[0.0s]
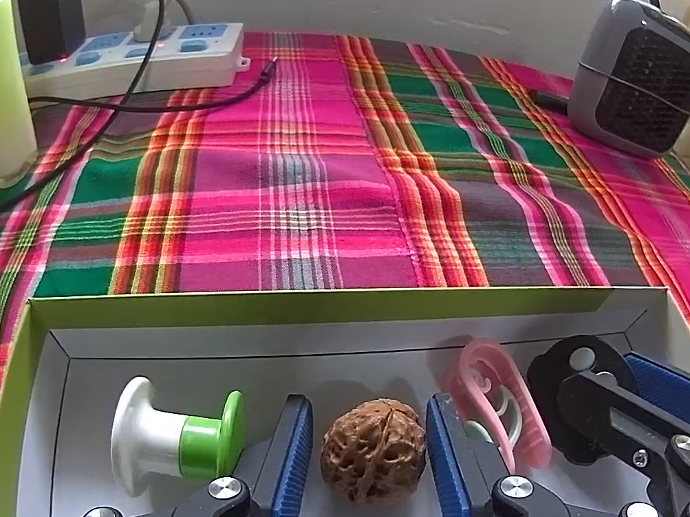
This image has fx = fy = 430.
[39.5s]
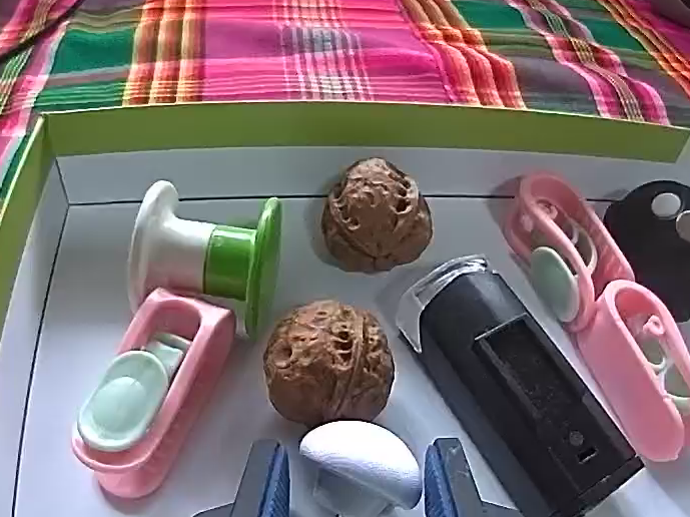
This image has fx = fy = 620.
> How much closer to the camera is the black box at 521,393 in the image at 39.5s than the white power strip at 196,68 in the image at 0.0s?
10.7 cm
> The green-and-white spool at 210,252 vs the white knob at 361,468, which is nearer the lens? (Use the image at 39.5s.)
the white knob
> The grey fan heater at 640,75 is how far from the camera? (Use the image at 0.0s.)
25.0 cm
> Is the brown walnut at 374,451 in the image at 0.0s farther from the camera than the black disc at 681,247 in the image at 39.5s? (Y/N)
N
